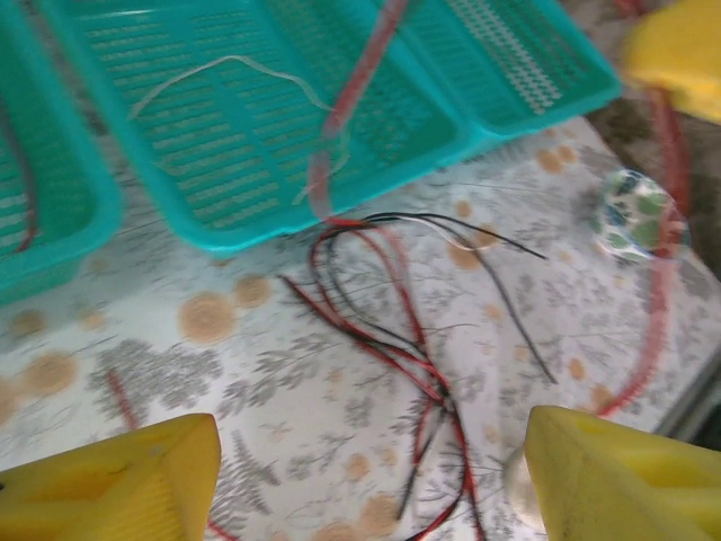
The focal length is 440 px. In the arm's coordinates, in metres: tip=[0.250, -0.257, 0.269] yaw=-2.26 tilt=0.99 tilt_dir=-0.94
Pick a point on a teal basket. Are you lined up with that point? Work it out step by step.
Teal basket: at (79, 200)
Where the gripper would land if it went straight down: (244, 484)
Offset right in the picture ≈ -0.127 m
Offset up in the picture ≈ 0.154 m
Picture right, in the arm's axes = (cos(yaw), sin(yaw)) = (cos(-2.26), sin(-2.26)) = (-0.636, -0.772)
Picture up, in the arm's axes = (-sin(yaw), cos(yaw)) = (0.772, -0.636)
Move = offset right × picture right + offset up × picture up = -0.127 × (-0.636, -0.772) + 0.154 × (0.772, -0.636) = (0.200, 0.000) m
Goal = tip + move = (0.250, -0.257) + (0.200, 0.000) = (0.450, -0.257) m
Length of the move = √(0.200² + 0.000²) = 0.200 m
Lined up (within 0.02 m)? 0.200 ≥ 0.02, so no
